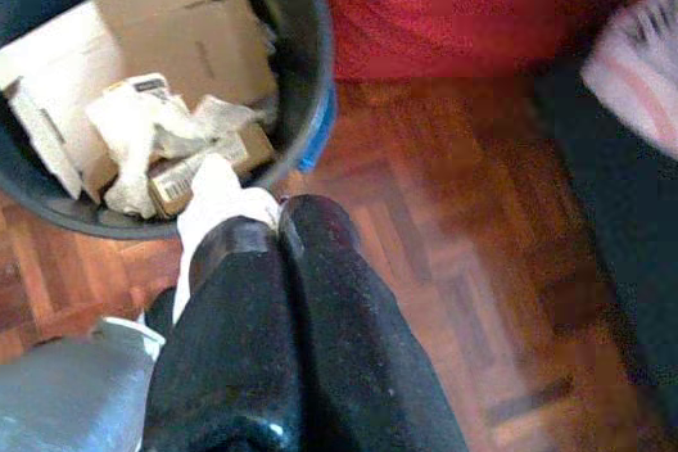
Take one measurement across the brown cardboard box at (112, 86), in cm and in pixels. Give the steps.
True size ~ 23.8 cm
Edge pixels: (29, 137), (249, 3)
Size in pixels = sqrt((249 - 29)**2 + (137 - 3)**2) = 258 px
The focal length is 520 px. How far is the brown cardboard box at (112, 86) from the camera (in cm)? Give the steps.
Depth = focal length * true size / size in pixels = 520 * 23.8 / 258 = 48.0 cm
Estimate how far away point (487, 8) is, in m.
0.50
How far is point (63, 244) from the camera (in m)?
0.67
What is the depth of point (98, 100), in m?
0.52
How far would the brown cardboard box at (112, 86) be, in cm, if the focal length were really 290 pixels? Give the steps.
Depth = focal length * true size / size in pixels = 290 * 23.8 / 258 = 26.8 cm
